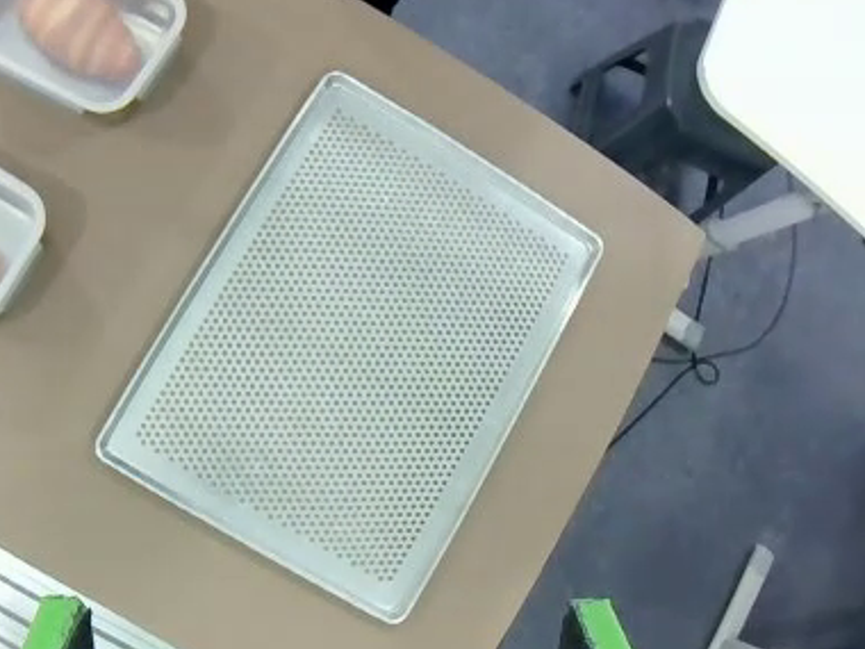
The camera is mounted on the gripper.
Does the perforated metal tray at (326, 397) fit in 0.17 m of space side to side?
No

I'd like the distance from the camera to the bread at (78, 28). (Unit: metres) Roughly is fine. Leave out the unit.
0.70

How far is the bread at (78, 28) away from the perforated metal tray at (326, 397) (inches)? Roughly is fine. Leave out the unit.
16

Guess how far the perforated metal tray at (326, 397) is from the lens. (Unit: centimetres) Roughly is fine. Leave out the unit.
71

